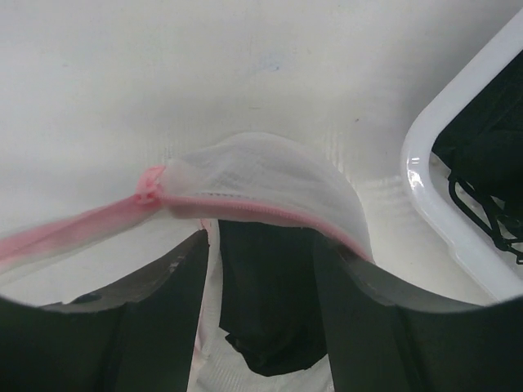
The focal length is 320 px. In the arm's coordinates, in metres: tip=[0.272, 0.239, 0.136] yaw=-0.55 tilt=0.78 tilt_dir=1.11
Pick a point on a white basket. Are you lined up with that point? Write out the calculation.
White basket: pixel (493, 267)
Going straight down, the gripper lands at: (275, 205)
Offset right in the picture ≈ 0.119 m
Offset up in the picture ≈ -0.020 m
Picture right, in the arm's axes = (cos(yaw), sin(yaw)) = (cos(-0.55), sin(-0.55)) = (0.853, -0.523)
Picture up, in the arm's axes = (-sin(yaw), cos(yaw)) = (0.523, 0.853)
Move = offset right × picture right + offset up × picture up = 0.119 × (0.853, -0.523) + (-0.020) × (0.523, 0.853) = (0.091, -0.079) m
Goal = tip + move = (0.272, 0.239) + (0.091, -0.079) = (0.363, 0.160) m
Length of the move = √(0.091² + (-0.079)²) = 0.121 m
Lined up (within 0.02 m)? 0.121 ≥ 0.02, so no
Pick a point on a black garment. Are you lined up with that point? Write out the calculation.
Black garment: pixel (480, 144)
Going straight down, the gripper lands at: (275, 205)
Offset right in the picture ≈ 0.129 m
Offset up in the picture ≈ 0.045 m
Picture right, in the arm's axes = (cos(yaw), sin(yaw)) = (cos(-0.55), sin(-0.55)) = (0.853, -0.523)
Picture up, in the arm's axes = (-sin(yaw), cos(yaw)) = (0.523, 0.853)
Move = offset right × picture right + offset up × picture up = 0.129 × (0.853, -0.523) + 0.045 × (0.523, 0.853) = (0.134, -0.029) m
Goal = tip + move = (0.272, 0.239) + (0.134, -0.029) = (0.406, 0.210) m
Length of the move = √(0.134² + (-0.029)²) = 0.137 m
Lined up (within 0.02 m)? 0.137 ≥ 0.02, so no
